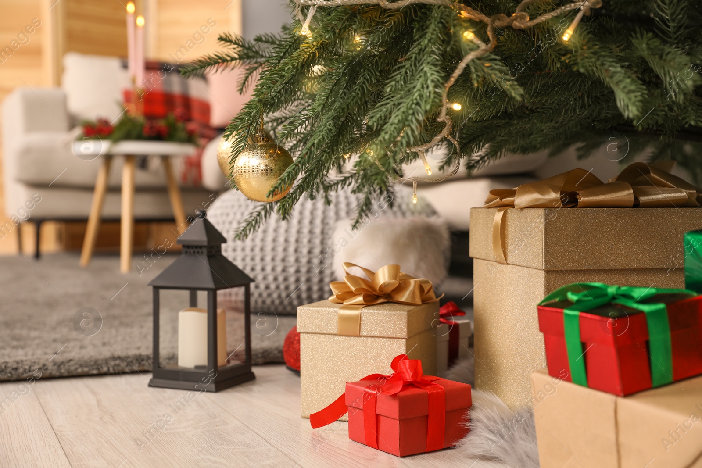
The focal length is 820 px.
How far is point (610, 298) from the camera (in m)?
0.887
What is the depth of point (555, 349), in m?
0.896
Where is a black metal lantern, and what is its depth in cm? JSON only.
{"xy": [201, 326], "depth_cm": 128.2}
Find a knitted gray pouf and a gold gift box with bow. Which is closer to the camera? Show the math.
Knitted gray pouf: at (293, 245), depth ≈ 164.9 cm
Gold gift box with bow: at (364, 332), depth ≈ 110.5 cm
Comparison: 110.5 < 164.9
Closer: gold gift box with bow
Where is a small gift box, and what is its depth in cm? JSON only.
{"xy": [402, 410], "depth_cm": 99.4}
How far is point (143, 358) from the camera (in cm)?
138.9
